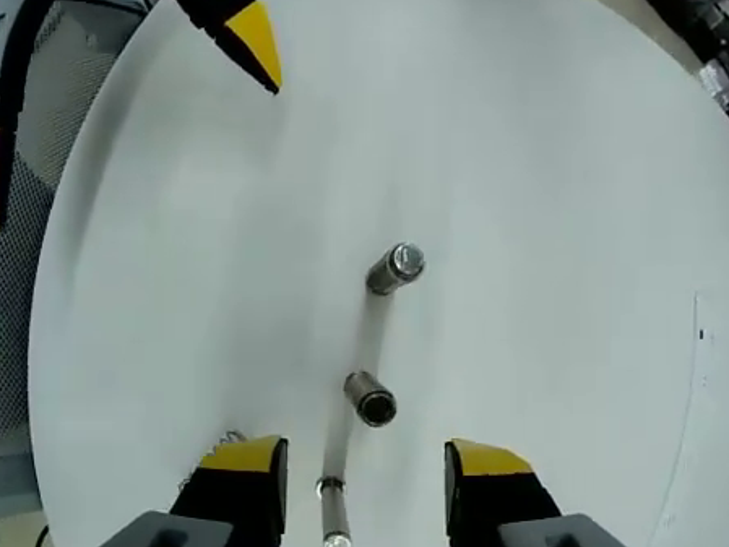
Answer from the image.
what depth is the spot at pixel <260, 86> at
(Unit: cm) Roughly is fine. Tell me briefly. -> 20 centimeters.
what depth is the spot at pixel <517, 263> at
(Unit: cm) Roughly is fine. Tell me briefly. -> 20 centimeters.
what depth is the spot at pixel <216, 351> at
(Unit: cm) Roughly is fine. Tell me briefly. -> 17 centimeters.
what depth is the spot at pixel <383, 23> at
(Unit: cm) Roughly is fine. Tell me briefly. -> 22 centimeters.
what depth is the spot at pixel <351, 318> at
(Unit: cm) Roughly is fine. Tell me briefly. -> 18 centimeters.
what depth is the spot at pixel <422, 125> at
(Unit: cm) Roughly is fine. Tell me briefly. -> 21 centimeters.
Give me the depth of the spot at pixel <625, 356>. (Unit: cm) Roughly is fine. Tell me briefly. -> 20 centimeters from the camera.
